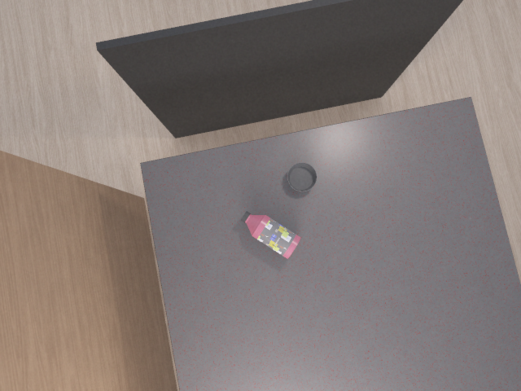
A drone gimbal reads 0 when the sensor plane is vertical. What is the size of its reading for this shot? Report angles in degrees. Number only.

84

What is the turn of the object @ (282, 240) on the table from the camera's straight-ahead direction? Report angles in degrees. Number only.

53

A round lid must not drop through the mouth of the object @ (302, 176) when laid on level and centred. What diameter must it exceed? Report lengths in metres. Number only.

0.077

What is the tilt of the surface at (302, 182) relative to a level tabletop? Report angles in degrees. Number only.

0

